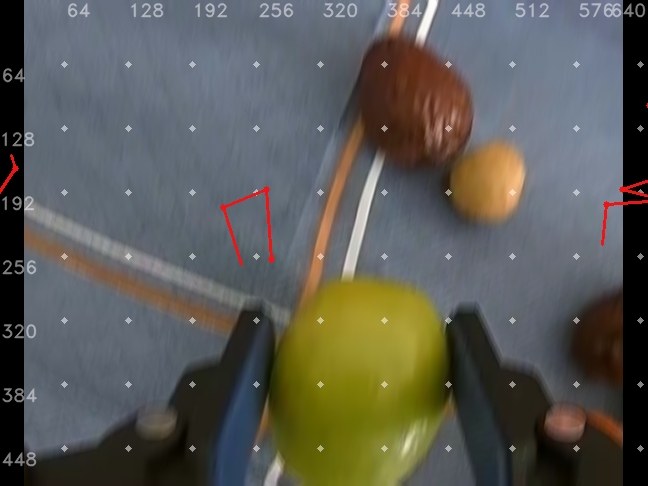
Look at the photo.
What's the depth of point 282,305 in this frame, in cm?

15.1 cm

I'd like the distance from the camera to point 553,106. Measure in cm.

17.9 cm

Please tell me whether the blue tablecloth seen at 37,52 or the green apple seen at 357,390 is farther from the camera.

the blue tablecloth

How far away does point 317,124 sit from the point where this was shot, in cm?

16.2 cm

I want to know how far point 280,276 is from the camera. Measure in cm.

15.3 cm

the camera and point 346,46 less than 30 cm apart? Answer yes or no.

yes

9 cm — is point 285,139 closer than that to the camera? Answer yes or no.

no

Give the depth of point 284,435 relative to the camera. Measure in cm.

10.9 cm

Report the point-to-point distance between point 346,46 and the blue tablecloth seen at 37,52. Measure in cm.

10.2 cm

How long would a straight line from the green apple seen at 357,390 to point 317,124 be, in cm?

8.9 cm

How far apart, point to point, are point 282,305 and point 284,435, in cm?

4.8 cm

